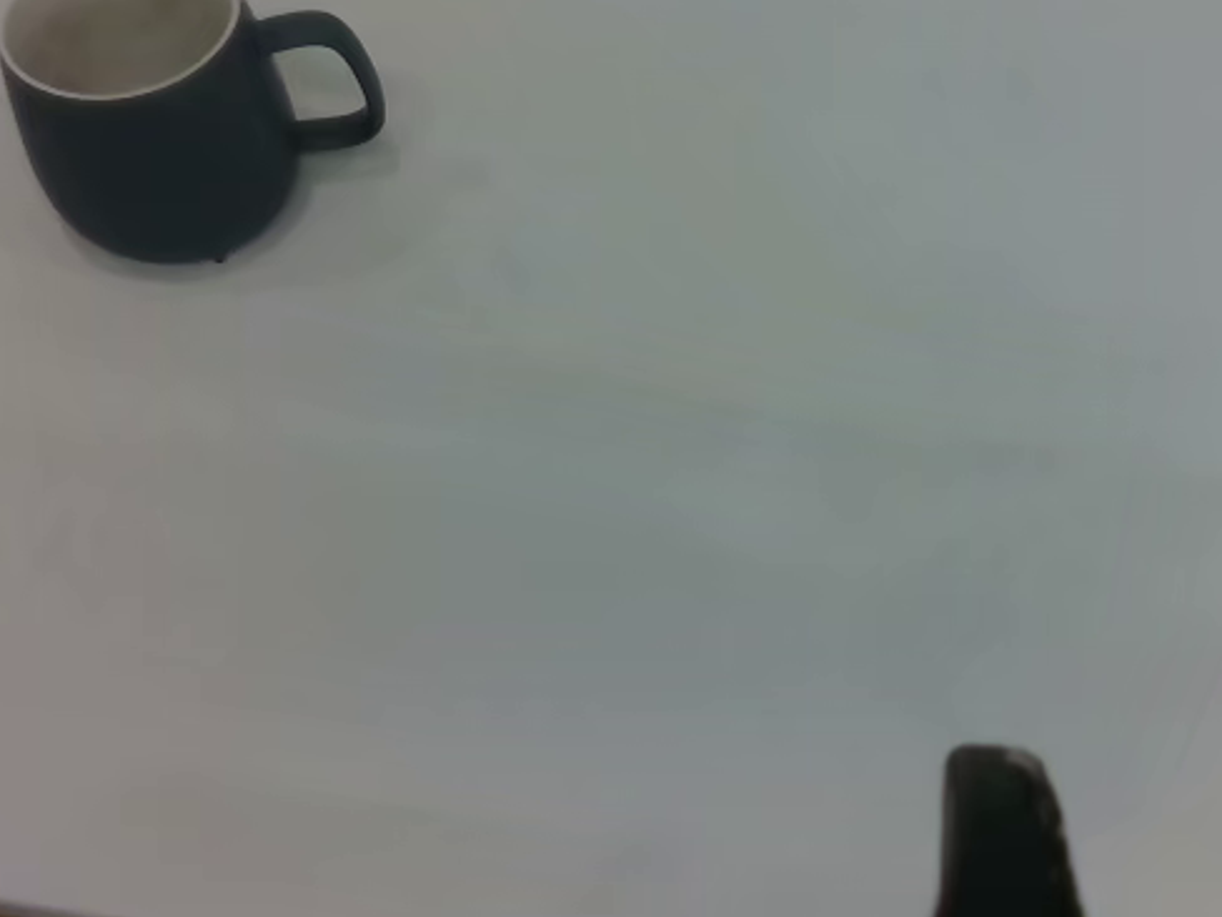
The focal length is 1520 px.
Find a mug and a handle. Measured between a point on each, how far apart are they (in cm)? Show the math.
Mug: pixel (164, 136), depth: about 50.9 cm
Handle: pixel (306, 28), depth: about 53.7 cm
Difference in the image plane: about 5.8 cm
Depth difference = 53.7 - 50.9 = 2.8 cm
Straight-line distance = sqrt(difference in the image plane^2 + depth difference^2) = sqrt(5.8^2 + 2.8^2) = 6.4 cm
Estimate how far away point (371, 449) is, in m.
0.527
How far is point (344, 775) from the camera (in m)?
0.467
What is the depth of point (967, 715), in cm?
48.5
